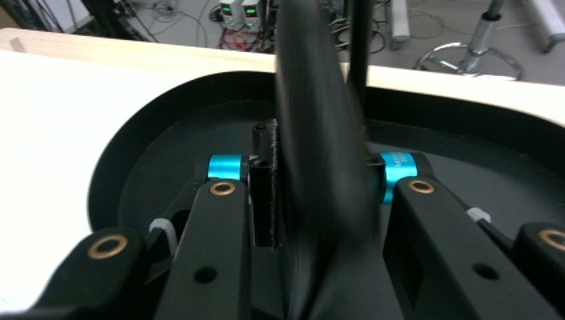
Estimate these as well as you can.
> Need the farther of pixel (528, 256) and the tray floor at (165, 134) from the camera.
The tray floor at (165, 134) is further away.
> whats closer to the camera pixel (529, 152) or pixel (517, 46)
Looks like pixel (529, 152).
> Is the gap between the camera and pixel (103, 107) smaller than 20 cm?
No.
